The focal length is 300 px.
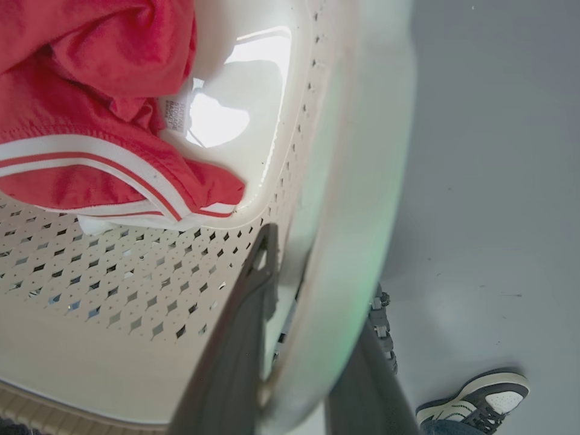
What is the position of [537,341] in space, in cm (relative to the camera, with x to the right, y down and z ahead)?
(46.9, 23.5, 55.8)

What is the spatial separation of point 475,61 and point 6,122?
0.473 m

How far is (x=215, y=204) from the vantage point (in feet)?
0.791

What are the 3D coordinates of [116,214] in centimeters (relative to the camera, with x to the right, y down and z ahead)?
(-12.8, -0.3, 21.8)

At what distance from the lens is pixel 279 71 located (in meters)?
0.210

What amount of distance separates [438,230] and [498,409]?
0.443 m

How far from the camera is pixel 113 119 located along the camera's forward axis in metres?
0.189

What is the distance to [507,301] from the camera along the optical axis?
527 mm

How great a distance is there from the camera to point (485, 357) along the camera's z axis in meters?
0.595

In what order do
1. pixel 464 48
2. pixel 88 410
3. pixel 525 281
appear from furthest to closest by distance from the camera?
1. pixel 525 281
2. pixel 464 48
3. pixel 88 410

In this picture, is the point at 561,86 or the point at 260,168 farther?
the point at 561,86

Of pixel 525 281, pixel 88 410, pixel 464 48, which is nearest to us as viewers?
pixel 88 410

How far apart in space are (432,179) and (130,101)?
40.9 cm

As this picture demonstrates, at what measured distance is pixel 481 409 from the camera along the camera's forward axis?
0.615 meters

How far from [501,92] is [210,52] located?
38.2cm

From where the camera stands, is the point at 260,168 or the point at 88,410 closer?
the point at 88,410

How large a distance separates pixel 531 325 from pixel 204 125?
0.658m

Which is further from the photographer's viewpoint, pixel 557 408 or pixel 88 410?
pixel 557 408

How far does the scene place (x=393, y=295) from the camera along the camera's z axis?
0.556 metres

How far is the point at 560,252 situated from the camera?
1.556 ft

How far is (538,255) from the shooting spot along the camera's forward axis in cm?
48.1

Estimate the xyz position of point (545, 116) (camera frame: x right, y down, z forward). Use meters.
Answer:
(0.342, -0.135, 0.392)

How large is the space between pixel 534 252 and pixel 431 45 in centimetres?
36.5
